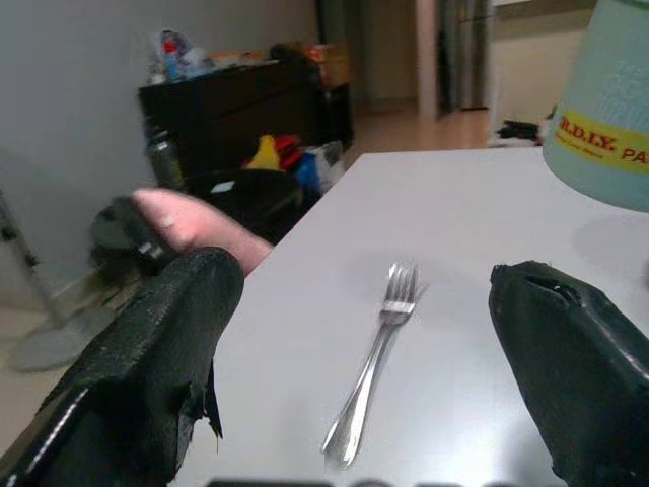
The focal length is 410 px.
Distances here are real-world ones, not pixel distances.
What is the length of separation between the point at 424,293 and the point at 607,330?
0.305m

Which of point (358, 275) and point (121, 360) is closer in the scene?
point (121, 360)

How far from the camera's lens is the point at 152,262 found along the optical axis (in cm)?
62.8

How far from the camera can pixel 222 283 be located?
0.090m

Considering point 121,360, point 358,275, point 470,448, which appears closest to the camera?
point 121,360

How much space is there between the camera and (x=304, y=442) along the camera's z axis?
0.249 m

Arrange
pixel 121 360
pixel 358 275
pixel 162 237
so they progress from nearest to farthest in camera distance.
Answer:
1. pixel 121 360
2. pixel 358 275
3. pixel 162 237

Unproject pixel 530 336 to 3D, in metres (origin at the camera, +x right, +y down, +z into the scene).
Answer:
(0.041, 0.019, 0.083)

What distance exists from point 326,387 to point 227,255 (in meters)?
0.211

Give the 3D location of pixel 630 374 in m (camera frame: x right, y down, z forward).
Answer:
(0.045, 0.020, 0.062)

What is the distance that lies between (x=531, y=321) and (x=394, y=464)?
0.182 meters

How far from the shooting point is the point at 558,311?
74mm

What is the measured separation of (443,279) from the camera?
1.254 ft

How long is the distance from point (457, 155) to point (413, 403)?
1.877 feet

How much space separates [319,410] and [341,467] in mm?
43

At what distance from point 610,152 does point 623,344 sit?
16.7 cm

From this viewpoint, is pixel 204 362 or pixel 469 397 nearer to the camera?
pixel 204 362

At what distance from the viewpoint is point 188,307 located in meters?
0.074

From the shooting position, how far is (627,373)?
62 mm

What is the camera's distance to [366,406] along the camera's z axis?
10.48 inches

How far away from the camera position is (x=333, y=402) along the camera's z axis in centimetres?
27.4

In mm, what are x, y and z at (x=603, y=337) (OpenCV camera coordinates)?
(44, 15, 66)

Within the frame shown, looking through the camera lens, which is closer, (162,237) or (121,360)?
(121,360)
